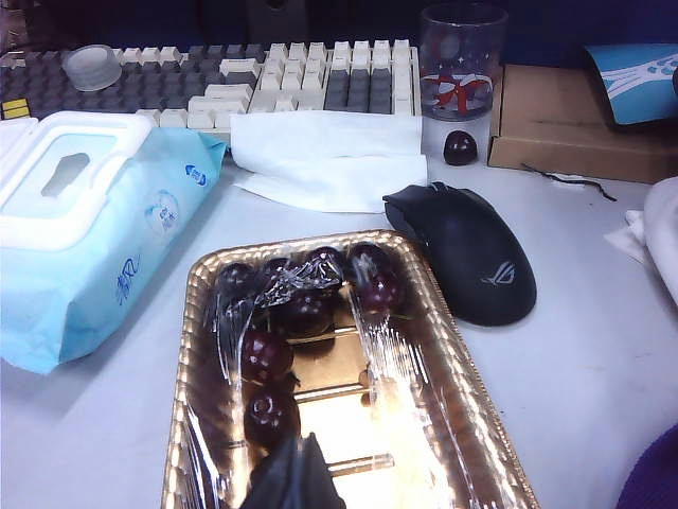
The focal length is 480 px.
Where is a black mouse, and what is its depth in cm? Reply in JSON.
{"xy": [481, 267], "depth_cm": 27.6}
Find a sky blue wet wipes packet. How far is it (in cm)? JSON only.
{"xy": [67, 297], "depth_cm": 24.1}
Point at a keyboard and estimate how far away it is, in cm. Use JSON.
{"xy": [194, 89], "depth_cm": 43.4}
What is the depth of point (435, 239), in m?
0.289
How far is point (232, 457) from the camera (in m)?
0.216
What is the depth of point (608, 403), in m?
0.240
